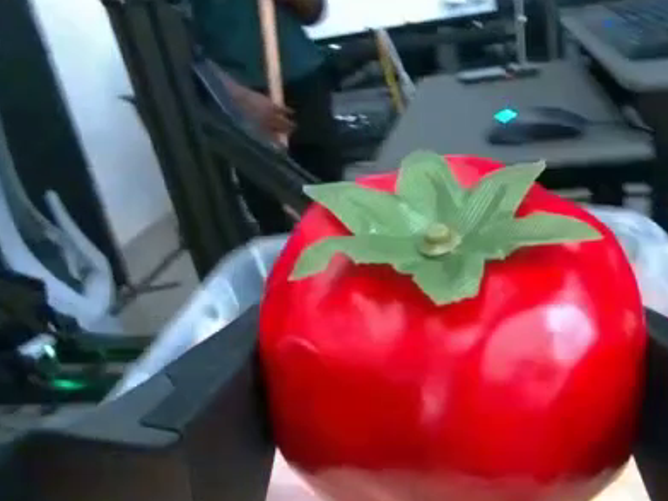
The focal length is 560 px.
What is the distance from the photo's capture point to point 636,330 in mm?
81

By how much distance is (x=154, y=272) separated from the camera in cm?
302.8

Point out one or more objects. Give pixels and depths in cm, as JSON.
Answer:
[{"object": "red toy tomato", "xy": [448, 351], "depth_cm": 7.5}]

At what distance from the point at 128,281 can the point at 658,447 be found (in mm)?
2884

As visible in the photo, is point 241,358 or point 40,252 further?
point 40,252

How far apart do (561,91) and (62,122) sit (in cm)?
194.0

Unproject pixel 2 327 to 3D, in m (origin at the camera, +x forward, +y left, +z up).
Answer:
(0.517, 0.281, -0.065)

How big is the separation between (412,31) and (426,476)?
2.98 meters

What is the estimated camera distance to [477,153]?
2.334 ft

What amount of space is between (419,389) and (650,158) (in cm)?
66.9

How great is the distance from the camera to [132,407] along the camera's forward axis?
2.73 inches

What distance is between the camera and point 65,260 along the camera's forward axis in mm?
1381

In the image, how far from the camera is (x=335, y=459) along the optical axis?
0.08 metres

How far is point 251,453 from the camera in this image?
8.8 centimetres

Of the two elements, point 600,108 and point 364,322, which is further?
point 600,108

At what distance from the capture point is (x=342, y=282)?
8.2 centimetres

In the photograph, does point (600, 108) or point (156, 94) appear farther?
point (600, 108)

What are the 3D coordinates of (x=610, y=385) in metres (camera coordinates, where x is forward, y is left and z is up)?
(0.077, -0.041, -0.020)
